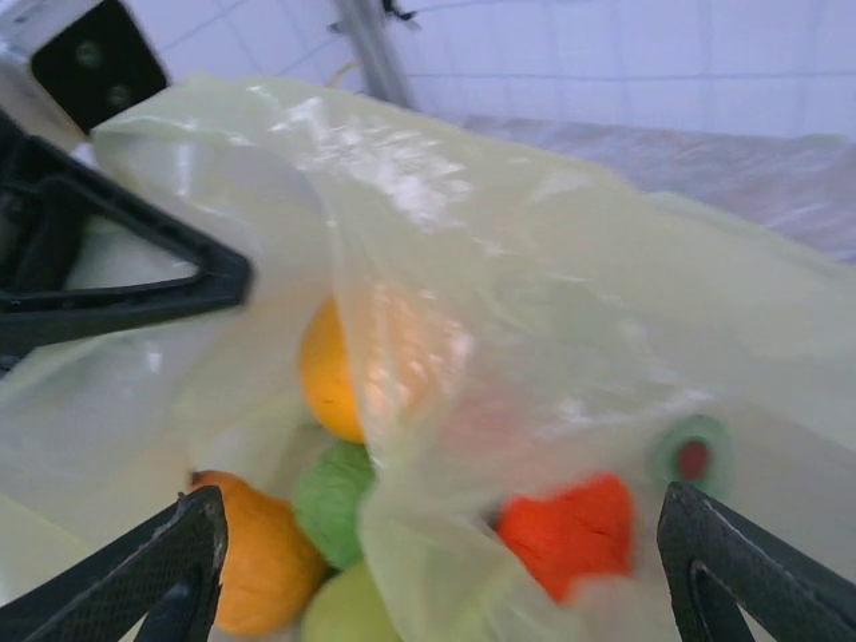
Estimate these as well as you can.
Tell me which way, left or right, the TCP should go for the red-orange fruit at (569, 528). Right.
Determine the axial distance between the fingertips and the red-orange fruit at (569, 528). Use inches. 3.2 inches.
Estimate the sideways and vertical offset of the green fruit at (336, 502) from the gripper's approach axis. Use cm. Left: 4.8 centimetres, down: 10.8 centimetres.
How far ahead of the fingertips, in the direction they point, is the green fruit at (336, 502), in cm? 11.0 centimetres.
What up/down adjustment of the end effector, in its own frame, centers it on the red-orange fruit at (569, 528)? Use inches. Down: 3.6 inches.
